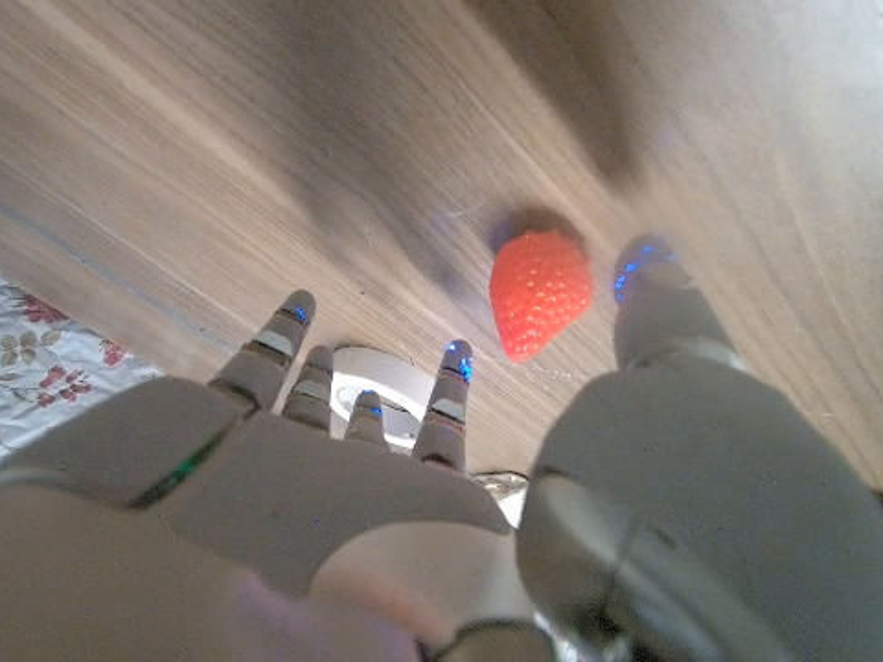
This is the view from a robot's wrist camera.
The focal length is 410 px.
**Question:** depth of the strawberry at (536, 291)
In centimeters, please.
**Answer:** 14.9

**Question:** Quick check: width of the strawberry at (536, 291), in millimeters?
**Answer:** 40

